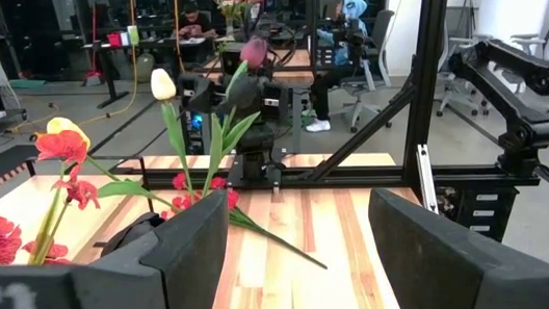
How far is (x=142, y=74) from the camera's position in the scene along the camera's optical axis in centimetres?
457.8

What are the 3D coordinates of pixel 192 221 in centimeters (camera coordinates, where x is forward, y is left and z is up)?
(8.0, 1.9, -1.6)

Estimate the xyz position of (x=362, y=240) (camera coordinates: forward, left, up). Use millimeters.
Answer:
(618, -160, -157)

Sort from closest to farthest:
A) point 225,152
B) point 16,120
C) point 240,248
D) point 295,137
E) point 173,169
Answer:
1. point 225,152
2. point 240,248
3. point 173,169
4. point 295,137
5. point 16,120

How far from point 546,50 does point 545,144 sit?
364.7 cm

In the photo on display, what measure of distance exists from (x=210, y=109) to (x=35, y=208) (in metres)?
0.29

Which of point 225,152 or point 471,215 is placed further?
point 471,215

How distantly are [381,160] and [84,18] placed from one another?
5019 millimetres

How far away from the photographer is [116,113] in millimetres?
3973

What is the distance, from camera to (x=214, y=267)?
0.09m

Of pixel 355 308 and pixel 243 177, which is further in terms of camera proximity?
pixel 243 177

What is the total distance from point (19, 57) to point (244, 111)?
5.78 meters

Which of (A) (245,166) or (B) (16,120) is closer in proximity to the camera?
(A) (245,166)

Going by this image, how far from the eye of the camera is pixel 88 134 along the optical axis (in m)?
3.43

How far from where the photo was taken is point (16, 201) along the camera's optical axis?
49.5 centimetres

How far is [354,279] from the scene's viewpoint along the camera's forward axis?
0.54 meters

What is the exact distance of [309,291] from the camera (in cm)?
51.4

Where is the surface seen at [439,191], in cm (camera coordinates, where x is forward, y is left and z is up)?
(78.5, -38.3, -8.7)

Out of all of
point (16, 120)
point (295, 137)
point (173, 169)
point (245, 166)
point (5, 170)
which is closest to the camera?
point (245, 166)

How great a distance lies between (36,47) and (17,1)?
2.052ft

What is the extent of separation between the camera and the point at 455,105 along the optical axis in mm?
3842

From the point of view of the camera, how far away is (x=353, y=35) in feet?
6.55

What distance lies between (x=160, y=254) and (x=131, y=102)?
15.359ft
